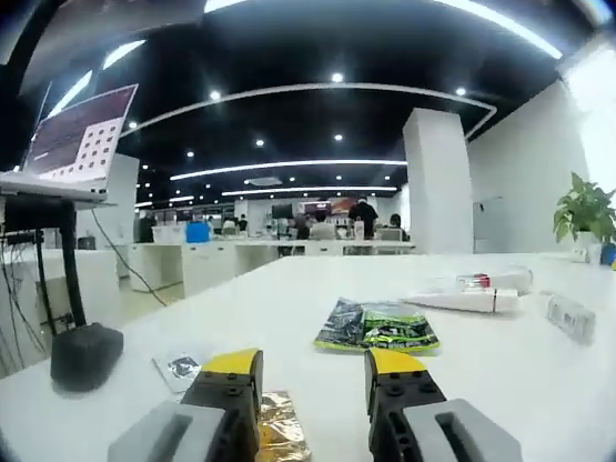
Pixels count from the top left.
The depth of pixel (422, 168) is 2.6 m.
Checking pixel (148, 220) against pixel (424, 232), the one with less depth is pixel (424, 232).
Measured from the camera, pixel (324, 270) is 0.7 m away.
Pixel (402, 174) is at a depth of 5.0 m.
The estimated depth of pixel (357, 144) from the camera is 4.2 m.
